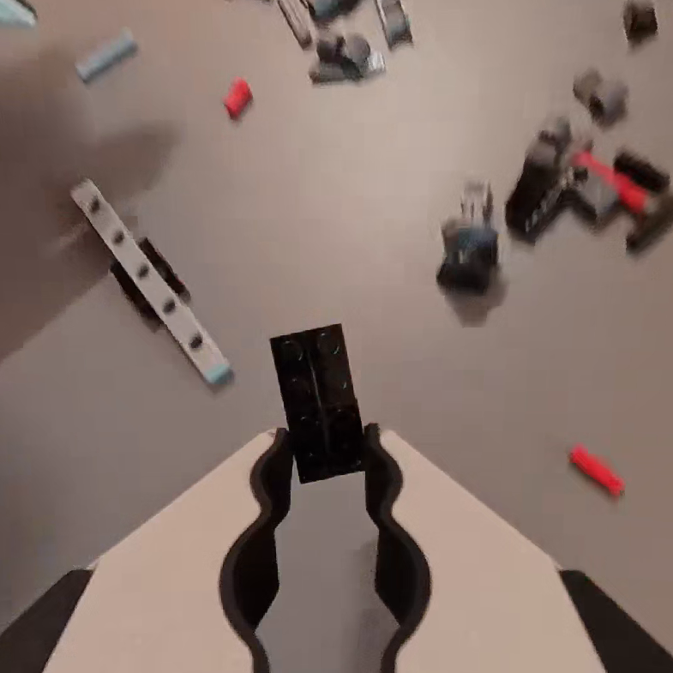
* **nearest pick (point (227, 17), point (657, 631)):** Point (657, 631)
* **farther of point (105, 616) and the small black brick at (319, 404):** The small black brick at (319, 404)
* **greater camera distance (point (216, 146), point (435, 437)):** Point (216, 146)
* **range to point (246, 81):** 25.8 cm
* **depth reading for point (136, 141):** 26.1 cm
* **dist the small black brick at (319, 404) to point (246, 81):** 14.7 cm
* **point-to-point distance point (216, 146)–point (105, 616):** 19.7 cm
